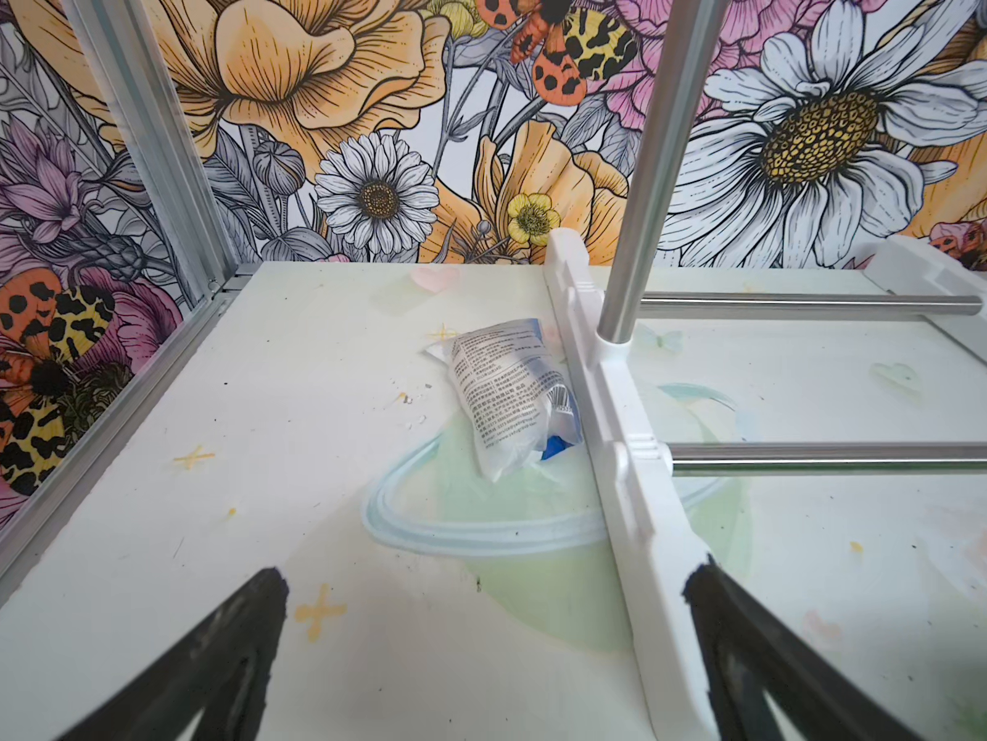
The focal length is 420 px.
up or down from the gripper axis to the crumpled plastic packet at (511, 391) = down
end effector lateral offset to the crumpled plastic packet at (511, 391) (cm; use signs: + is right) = +1
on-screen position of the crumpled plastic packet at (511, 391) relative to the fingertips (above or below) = above
